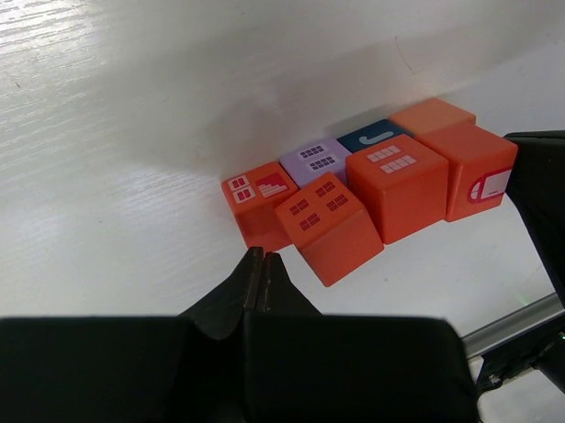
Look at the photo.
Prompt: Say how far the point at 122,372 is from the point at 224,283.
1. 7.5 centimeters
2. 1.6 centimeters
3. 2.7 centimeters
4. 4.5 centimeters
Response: 1

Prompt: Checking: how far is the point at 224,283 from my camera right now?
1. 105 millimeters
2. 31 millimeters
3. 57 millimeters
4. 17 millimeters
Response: 1

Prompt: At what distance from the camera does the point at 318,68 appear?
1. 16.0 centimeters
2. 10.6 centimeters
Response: 1

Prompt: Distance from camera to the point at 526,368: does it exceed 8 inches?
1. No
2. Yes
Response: 2

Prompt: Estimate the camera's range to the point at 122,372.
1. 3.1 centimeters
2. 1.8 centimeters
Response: 1

